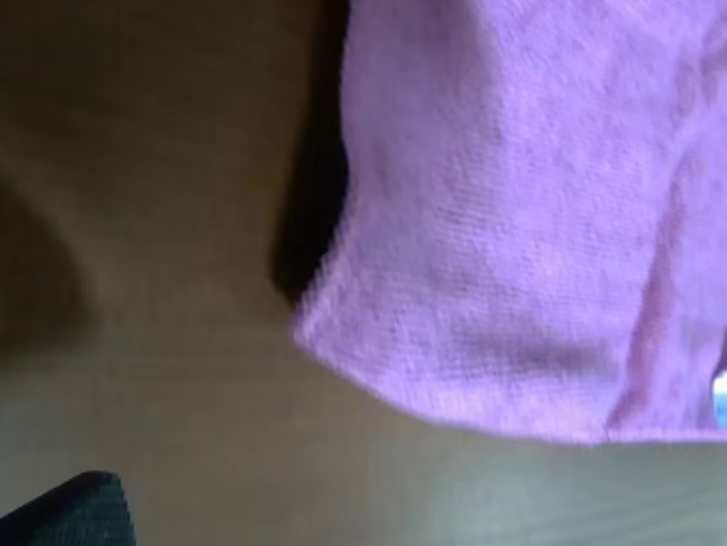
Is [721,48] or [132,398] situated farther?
[721,48]

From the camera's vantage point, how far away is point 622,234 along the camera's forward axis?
0.713 ft

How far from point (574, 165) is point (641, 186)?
1.49 inches

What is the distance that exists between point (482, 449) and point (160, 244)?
0.117 meters

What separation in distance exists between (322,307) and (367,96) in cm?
4.6

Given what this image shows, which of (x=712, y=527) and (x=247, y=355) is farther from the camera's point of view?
(x=712, y=527)

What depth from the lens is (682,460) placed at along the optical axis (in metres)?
0.296

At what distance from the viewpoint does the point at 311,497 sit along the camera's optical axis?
0.167 m

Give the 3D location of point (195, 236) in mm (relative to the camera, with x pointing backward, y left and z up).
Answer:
(-133, 31, 7)

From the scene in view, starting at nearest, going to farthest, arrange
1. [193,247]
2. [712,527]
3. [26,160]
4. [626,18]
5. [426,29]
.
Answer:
1. [26,160]
2. [193,247]
3. [426,29]
4. [626,18]
5. [712,527]

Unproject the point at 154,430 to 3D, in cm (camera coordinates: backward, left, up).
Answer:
(-13.8, 3.9, -3.0)

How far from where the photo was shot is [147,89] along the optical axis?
4.80 inches

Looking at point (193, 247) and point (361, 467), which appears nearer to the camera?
point (193, 247)

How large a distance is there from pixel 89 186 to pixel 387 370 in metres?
0.069

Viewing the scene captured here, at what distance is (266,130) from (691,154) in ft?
0.545

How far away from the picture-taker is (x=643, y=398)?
0.801ft

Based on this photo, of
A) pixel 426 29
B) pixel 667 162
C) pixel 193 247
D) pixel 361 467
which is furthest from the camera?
pixel 667 162

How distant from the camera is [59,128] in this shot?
11.5 cm

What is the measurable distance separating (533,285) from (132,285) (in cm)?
10.8

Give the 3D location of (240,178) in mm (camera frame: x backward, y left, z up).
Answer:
(-136, 23, 18)

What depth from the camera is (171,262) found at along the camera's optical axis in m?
0.132

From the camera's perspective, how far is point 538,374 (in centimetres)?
19.1

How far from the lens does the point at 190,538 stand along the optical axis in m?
0.149
